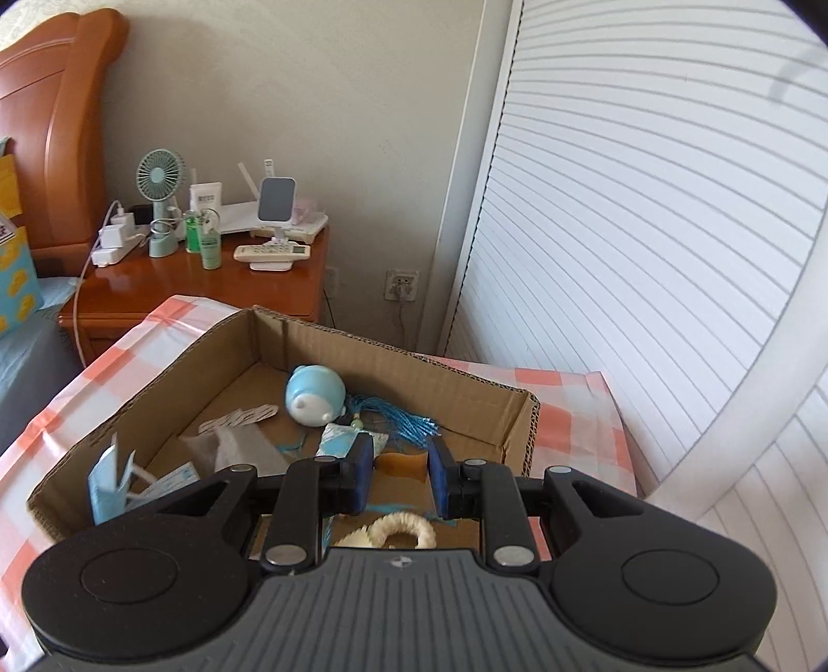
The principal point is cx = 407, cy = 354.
xyz of the round blue plush toy relative to the camera, in cm, axes x right, y down, z forward. -6.3, 2.6, 27.6
